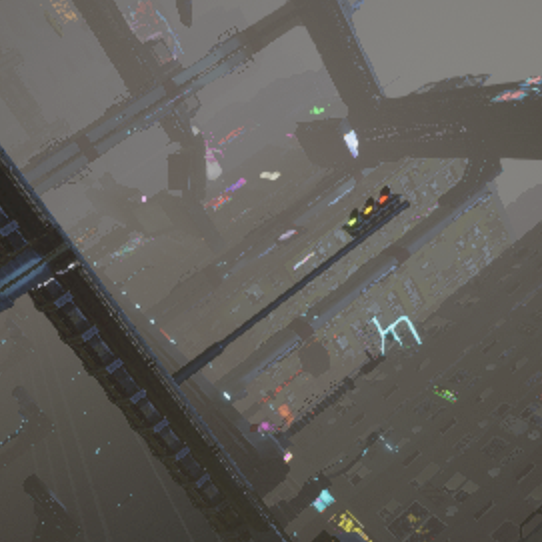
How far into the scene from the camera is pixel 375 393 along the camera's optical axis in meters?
43.4

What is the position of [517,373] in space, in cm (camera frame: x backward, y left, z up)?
(-3996, -1504, -632)

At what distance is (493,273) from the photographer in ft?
160

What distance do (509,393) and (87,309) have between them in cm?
2903

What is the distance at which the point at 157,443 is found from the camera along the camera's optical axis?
21.4 m

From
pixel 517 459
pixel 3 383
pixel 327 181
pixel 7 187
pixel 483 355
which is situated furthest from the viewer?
pixel 327 181

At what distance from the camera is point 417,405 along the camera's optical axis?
1593 inches

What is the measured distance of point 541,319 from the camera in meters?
40.8

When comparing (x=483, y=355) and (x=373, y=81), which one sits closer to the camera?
(x=483, y=355)

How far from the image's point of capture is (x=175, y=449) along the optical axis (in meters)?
21.4

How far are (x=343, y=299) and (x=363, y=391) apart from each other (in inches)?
255

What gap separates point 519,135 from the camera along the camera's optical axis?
148ft

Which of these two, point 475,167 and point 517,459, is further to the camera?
point 475,167

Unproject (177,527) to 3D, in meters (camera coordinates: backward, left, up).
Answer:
(-25.95, 3.91, -10.54)

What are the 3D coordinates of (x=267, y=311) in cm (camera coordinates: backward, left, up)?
(-2166, 18, -137)

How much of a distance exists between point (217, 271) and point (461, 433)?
29028 millimetres

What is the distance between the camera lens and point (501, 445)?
34.6m

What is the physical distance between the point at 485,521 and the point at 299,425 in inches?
436

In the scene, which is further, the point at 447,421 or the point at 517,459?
the point at 447,421

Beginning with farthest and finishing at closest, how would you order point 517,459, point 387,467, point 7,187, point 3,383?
1. point 3,383
2. point 387,467
3. point 517,459
4. point 7,187

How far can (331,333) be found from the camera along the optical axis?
8019 centimetres

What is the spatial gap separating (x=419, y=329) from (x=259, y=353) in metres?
12.1

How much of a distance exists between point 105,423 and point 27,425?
5638mm
